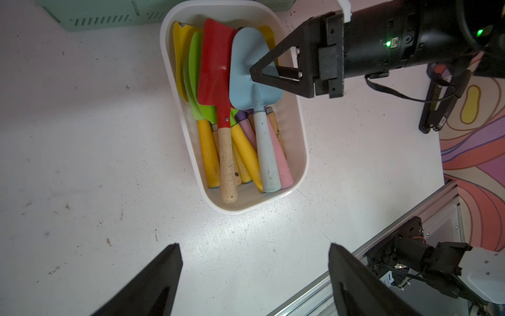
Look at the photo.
how much to nudge the hand left or right for the pale blue shovel at (250, 94)
[cm]
0.4 centimeters to the left
Need to align with the storage box at (237, 13): what's my horizontal and vertical correction?
A. 2.0 centimeters to the right; 13.8 centimeters down
B. 2.0 centimeters to the left; 13.8 centimeters up
C. 2.0 centimeters to the right; 13.8 centimeters up
D. 2.0 centimeters to the left; 13.8 centimeters down
B
To point my fingers straight at the red shovel at (218, 33), up or down in my image?
A. up
B. down
A
What is the vertical displacement of the pale blue shovel at (250, 94) from the gripper axis in the end effector's frame?
A. 4.8 centimeters down
B. 4.8 centimeters up
B
Which way should I jog the tool to line it up with the red shovel at (218, 33), left or right?
A. right
B. left
B
how much further forward from the gripper tips to the pale blue shovel at (250, 94)
A. 31.6 centimeters
B. 11.5 centimeters
C. 19.1 centimeters
D. 6.9 centimeters
C
